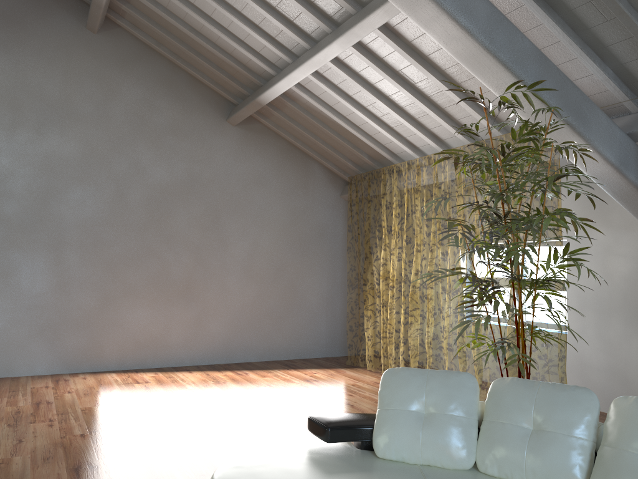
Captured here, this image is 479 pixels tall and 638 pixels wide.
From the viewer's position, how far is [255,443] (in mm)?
4009

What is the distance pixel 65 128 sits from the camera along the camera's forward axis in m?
6.54

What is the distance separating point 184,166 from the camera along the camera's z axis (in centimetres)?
718

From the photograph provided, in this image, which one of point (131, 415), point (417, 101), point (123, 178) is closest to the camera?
point (131, 415)

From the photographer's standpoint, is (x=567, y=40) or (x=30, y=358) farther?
(x=30, y=358)

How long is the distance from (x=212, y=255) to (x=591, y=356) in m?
4.59

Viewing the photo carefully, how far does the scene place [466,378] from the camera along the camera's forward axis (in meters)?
2.63

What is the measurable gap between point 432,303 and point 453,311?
6.61 metres

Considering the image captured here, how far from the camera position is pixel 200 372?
22.0 feet

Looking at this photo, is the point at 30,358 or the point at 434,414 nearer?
the point at 434,414

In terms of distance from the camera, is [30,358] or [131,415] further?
[30,358]

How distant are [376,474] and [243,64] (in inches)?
203

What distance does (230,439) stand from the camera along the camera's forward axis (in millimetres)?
4088

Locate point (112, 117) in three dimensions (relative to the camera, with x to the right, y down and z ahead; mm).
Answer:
(-2540, -1498, 6794)

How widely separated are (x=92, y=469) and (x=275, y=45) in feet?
13.8

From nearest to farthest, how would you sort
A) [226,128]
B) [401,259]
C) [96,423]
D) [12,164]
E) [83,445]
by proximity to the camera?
1. [83,445]
2. [96,423]
3. [12,164]
4. [226,128]
5. [401,259]

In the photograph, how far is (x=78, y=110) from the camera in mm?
6624

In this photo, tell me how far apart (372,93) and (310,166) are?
2.48m

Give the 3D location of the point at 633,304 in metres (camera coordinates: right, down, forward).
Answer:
(2.80, 0.58, 4.91)

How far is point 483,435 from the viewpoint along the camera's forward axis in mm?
2471

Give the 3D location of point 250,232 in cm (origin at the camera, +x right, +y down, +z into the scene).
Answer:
(-93, -10, 757)

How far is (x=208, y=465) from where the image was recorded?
3.54 metres

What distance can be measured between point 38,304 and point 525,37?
5699 mm
